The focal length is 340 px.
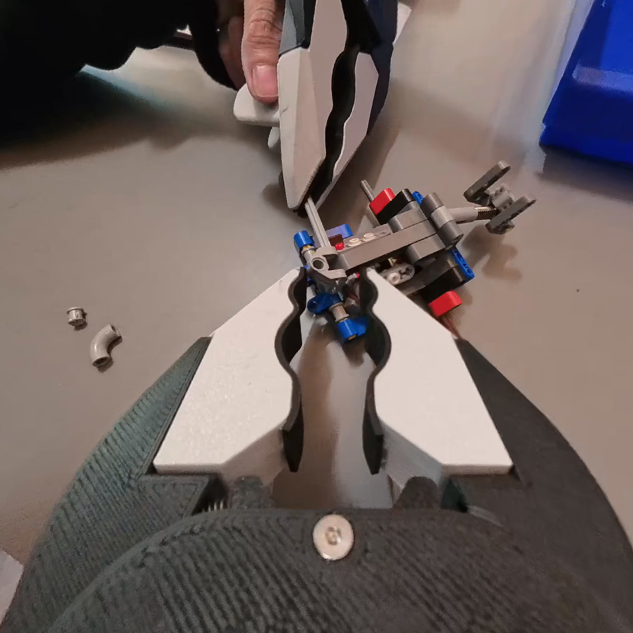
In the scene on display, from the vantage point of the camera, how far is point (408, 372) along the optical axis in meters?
0.082

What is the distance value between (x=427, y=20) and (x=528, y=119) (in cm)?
14.1

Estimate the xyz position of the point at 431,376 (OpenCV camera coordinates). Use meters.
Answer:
(0.028, 0.014, 0.081)

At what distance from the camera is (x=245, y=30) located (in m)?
0.155

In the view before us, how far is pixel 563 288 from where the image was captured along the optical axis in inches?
6.63

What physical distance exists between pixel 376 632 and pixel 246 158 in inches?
9.56

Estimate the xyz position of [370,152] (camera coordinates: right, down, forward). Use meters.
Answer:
(0.037, -0.111, 0.219)

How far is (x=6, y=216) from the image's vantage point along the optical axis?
22.7cm

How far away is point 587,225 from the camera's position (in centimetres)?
18.1

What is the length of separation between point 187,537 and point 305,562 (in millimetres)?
18

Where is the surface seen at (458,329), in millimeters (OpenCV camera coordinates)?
(72, 6, 167)

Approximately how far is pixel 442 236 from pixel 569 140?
129mm

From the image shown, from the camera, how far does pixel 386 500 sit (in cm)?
14.2

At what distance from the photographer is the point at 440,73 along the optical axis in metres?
0.245

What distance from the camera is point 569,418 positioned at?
0.477 feet

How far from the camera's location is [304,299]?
0.415 ft

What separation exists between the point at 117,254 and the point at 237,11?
155 millimetres

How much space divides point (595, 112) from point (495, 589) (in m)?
0.222
